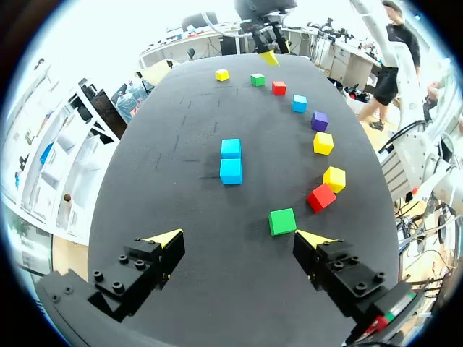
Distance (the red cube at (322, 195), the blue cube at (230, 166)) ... 14.4 cm
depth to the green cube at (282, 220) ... 18.5 cm
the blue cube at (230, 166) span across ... 3.2 cm
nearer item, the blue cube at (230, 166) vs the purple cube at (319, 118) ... the blue cube
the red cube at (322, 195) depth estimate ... 19.4 cm
